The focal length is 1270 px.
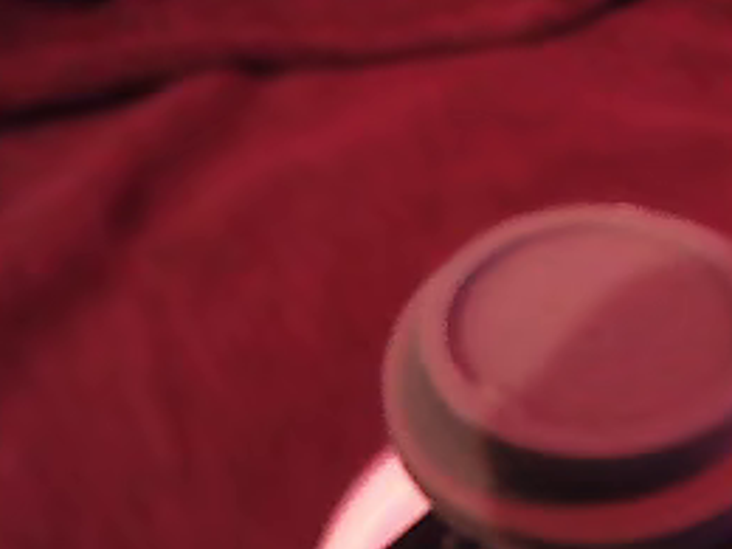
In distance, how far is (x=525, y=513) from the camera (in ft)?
0.312

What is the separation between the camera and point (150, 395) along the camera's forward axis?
0.313 meters

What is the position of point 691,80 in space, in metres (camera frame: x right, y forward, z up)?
(0.097, 0.372, 0.059)

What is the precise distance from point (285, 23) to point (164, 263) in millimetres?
88

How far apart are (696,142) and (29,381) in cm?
18.8

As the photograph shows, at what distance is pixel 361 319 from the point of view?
0.324 meters

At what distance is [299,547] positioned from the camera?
0.287 metres

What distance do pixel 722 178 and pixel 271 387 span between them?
0.138m

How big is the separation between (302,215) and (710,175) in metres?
0.114

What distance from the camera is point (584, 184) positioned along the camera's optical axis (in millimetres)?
349

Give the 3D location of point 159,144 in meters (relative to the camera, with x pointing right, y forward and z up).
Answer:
(-0.056, 0.358, 0.036)

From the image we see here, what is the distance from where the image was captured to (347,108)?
0.369 metres

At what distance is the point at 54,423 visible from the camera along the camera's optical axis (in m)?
0.309

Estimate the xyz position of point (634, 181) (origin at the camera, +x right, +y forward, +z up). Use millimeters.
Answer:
(75, 348, 26)

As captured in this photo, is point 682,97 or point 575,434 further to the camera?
point 682,97

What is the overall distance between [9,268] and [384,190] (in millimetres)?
96

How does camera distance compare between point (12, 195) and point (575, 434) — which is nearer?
point (575, 434)

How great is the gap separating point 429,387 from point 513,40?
30.1 centimetres

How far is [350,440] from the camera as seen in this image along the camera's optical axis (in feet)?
0.994

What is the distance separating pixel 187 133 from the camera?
1.185 feet
